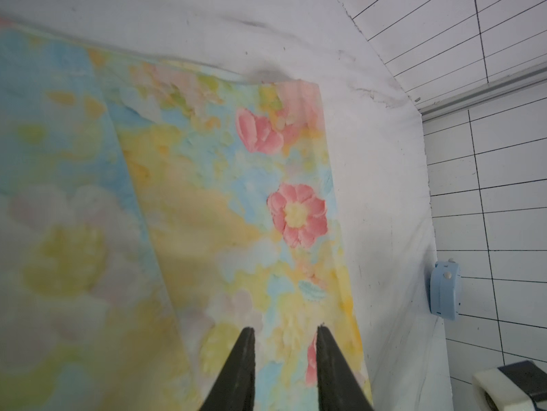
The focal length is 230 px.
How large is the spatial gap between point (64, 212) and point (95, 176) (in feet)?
0.055

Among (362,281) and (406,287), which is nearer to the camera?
(362,281)

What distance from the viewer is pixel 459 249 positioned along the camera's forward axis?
1.742ft

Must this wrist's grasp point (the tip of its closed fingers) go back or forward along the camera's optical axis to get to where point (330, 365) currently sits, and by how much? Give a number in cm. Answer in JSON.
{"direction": "back", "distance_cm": 2.2}

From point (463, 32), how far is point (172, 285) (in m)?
0.544

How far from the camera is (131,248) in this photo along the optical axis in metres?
0.102

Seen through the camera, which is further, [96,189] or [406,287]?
[406,287]

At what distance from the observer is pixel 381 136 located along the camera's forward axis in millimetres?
325

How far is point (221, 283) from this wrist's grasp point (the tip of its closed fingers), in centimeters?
4.7

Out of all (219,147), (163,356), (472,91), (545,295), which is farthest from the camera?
(472,91)

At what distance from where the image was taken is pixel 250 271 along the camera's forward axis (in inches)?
5.56

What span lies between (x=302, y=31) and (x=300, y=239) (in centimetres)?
17.7

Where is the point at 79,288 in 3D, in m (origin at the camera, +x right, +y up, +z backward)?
(-0.074, -0.029, -0.090)

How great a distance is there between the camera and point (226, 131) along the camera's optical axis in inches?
5.49

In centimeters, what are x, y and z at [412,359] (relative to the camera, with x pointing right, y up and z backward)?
(19.8, -20.5, -32.2)

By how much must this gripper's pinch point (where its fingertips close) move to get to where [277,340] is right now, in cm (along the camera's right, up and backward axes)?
(0.1, -3.1, -5.7)

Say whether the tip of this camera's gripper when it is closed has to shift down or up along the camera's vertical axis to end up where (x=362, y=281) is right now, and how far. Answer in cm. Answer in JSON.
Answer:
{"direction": "down", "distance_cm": 2.5}

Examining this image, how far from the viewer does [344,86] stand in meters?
0.262

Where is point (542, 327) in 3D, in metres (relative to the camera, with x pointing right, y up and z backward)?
(0.521, -0.221, -0.427)

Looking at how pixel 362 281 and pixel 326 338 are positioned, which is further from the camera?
pixel 362 281

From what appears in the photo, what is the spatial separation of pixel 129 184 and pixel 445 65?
0.582 metres

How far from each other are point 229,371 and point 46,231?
0.266 ft

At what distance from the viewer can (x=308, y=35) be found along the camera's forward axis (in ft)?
0.717

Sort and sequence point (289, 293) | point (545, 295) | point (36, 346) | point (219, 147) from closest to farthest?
point (36, 346)
point (219, 147)
point (289, 293)
point (545, 295)

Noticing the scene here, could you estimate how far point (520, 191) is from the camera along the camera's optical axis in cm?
46.7

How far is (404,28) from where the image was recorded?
368 mm

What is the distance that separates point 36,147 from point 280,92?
139 mm
